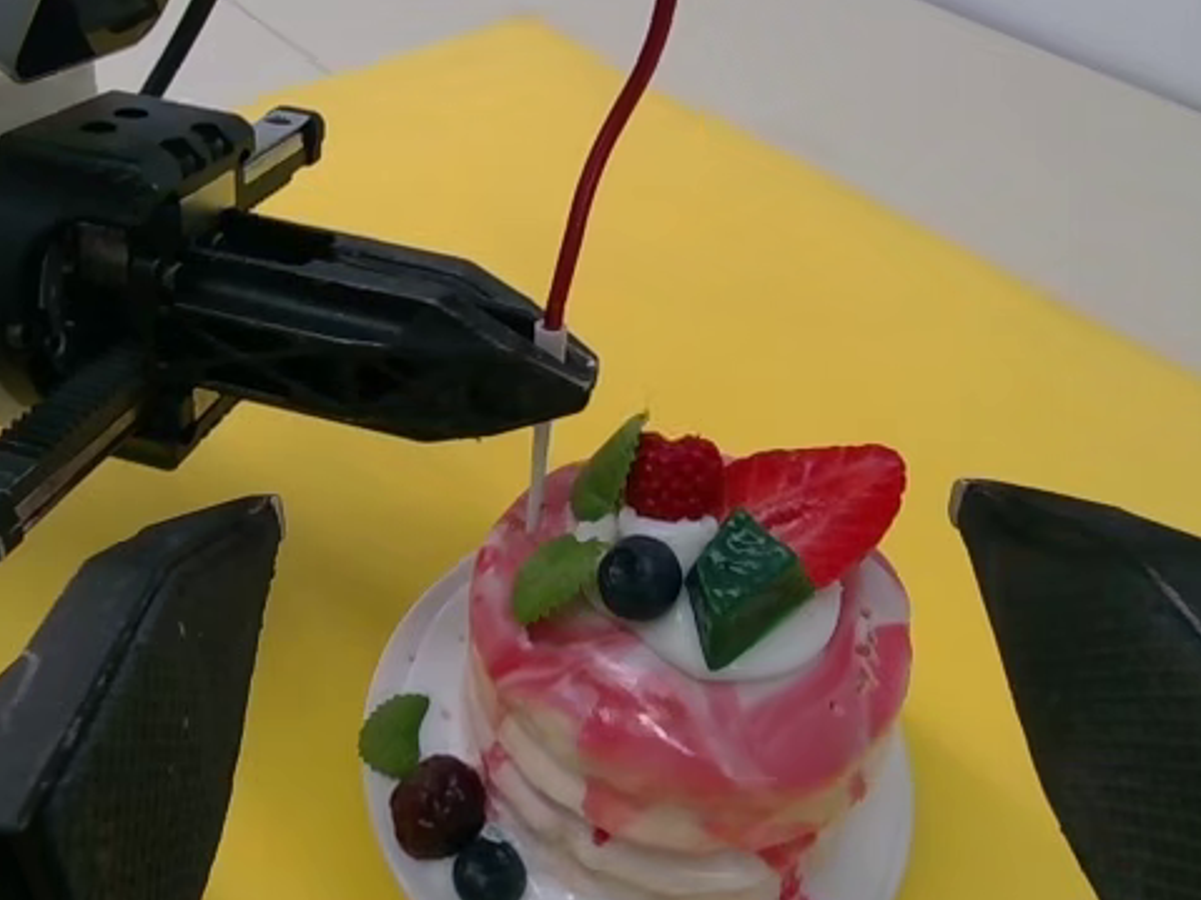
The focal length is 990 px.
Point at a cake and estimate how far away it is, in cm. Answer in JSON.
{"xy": [693, 653], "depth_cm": 15.9}
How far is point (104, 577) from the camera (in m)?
0.074
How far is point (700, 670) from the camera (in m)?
0.159
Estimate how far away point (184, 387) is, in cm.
17.5
